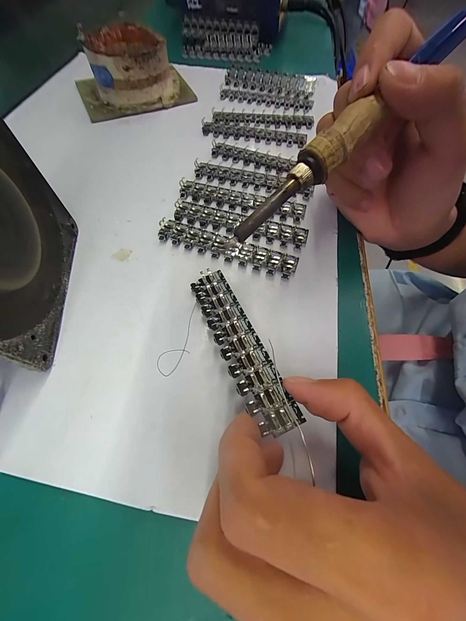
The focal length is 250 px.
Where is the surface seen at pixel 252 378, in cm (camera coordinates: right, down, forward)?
(1.1, 3.6, 13.5)

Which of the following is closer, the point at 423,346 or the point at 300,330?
the point at 300,330

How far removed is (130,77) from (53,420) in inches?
12.53

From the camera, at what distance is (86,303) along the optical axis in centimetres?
17.3

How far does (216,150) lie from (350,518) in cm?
28.0

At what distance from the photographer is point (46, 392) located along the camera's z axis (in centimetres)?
14.6

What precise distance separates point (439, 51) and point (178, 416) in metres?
0.25

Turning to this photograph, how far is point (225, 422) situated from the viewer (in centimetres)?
14.0

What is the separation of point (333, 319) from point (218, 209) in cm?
13.0

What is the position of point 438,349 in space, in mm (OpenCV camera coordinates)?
(217, 41, 266)

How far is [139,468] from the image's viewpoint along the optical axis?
0.13 m

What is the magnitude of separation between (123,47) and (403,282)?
1.574ft

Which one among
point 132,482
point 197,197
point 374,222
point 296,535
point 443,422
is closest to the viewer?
point 296,535

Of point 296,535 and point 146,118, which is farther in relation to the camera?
point 146,118

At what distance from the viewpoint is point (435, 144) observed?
5.41 inches

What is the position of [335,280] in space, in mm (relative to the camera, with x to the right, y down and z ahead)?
(74, -21, 183)

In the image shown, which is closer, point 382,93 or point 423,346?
point 382,93

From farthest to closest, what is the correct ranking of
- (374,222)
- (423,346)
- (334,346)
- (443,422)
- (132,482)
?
(423,346), (443,422), (374,222), (334,346), (132,482)

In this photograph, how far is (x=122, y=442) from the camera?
133mm

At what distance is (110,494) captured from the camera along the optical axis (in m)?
0.12

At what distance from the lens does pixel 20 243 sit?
0.14 m

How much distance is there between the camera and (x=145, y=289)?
181 millimetres

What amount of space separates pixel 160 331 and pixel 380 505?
0.14 m
